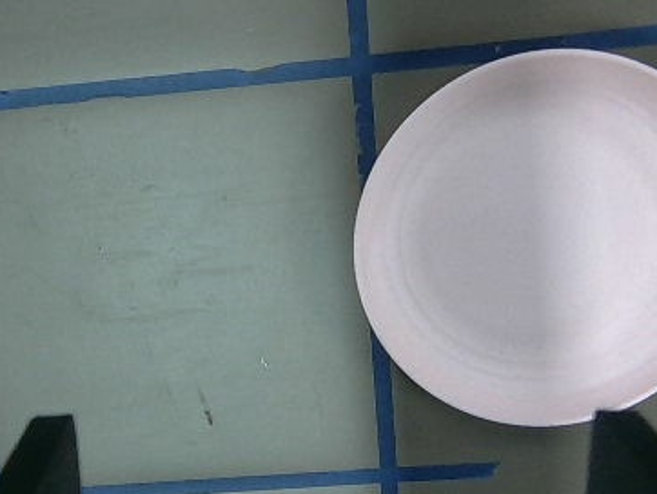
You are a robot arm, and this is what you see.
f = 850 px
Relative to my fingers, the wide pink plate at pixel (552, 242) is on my right.
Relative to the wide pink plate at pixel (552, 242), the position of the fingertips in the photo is lower.
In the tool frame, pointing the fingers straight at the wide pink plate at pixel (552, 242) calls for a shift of 13.1 cm right and 2.8 cm down.
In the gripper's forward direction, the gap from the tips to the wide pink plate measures 29.4 cm.
